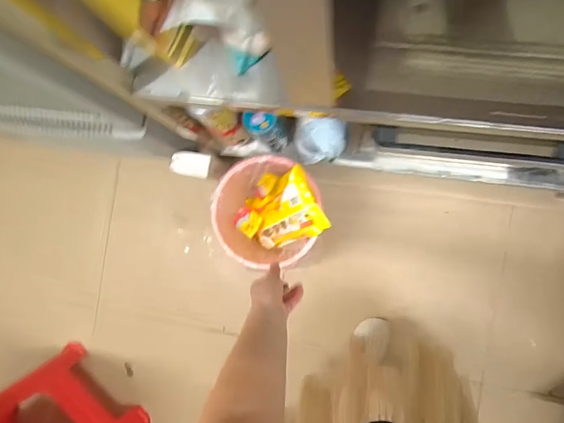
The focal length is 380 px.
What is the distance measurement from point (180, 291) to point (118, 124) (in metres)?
0.603

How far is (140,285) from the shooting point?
1288 mm

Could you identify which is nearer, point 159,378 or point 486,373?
point 486,373

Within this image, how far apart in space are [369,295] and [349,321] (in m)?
0.119

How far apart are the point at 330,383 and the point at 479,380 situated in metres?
0.461

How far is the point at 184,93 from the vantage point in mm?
585

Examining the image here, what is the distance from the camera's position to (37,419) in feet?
4.256

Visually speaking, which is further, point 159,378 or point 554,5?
point 159,378

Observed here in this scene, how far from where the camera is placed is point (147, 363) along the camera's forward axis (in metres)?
1.285

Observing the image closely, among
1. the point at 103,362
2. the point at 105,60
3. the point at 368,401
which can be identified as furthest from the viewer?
the point at 103,362

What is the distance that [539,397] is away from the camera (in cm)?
106.3

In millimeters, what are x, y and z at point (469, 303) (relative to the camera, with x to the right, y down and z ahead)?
(579, 283, 1165)

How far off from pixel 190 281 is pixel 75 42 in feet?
2.949

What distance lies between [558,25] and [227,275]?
1.093 m

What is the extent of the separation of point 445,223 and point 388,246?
0.676 feet

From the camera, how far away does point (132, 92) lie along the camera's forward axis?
0.608 metres

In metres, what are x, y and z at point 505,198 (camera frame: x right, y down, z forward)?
(0.678, -0.040, 1.145)

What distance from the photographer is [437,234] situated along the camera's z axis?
4.179ft

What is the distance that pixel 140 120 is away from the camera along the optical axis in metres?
0.864

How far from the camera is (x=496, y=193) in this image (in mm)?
1163

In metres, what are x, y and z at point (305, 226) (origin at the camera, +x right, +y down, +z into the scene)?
(0.057, 0.036, 0.928)

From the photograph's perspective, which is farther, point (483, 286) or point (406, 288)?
point (406, 288)

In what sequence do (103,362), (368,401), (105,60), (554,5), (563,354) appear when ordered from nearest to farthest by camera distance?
1. (105,60)
2. (368,401)
3. (554,5)
4. (563,354)
5. (103,362)
